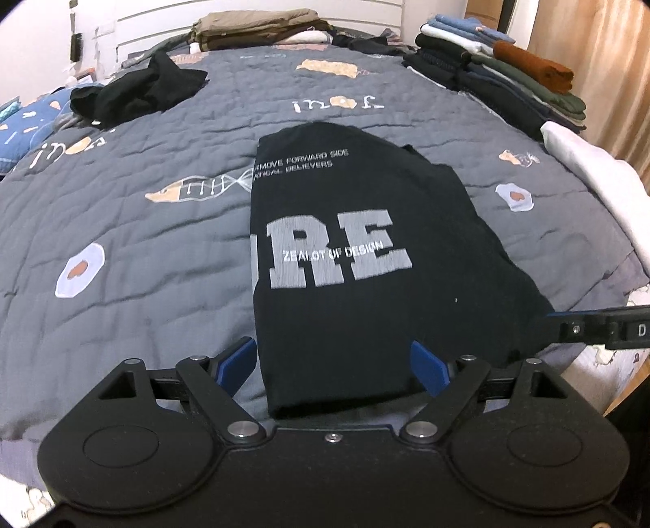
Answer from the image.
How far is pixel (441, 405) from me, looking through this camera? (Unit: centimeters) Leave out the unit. 6.7
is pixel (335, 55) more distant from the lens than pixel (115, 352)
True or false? true
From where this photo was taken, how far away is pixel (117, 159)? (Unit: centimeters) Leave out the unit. 36.7
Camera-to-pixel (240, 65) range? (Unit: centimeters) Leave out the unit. 81.3
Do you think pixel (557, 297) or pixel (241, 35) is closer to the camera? pixel (557, 297)
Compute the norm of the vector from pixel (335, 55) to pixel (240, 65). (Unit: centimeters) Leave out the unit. 41.2
